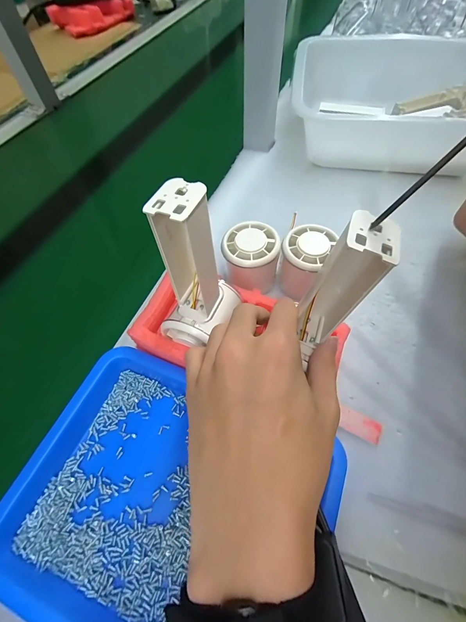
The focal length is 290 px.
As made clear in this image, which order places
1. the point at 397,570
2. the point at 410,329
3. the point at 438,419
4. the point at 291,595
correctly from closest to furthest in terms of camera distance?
1. the point at 291,595
2. the point at 397,570
3. the point at 438,419
4. the point at 410,329

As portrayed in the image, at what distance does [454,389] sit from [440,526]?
0.360 ft

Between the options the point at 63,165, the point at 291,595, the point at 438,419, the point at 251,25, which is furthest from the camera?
the point at 63,165

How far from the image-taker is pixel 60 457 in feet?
0.768

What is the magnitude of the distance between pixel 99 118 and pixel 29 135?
14.9 centimetres

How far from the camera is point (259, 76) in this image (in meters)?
0.398

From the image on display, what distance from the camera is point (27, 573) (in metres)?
0.193

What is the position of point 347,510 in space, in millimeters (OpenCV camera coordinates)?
(88, 152, 221)

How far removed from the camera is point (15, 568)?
194mm

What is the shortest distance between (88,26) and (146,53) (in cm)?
17.8

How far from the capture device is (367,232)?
0.143 meters

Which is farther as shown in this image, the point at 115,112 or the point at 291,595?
the point at 115,112

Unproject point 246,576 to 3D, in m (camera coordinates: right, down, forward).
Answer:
(0.005, 0.107, 0.116)

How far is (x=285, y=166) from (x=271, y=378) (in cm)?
39.5

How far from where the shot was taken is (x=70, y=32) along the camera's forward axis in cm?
72.4

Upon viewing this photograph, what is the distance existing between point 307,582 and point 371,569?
0.422ft

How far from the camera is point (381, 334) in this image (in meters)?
0.295

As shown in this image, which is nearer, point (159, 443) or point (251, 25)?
point (159, 443)

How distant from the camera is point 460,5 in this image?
633 mm

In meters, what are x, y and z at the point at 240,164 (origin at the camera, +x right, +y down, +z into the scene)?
(0.011, -0.221, 0.435)

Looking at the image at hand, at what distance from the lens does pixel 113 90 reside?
0.646 metres

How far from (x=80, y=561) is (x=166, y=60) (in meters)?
1.001
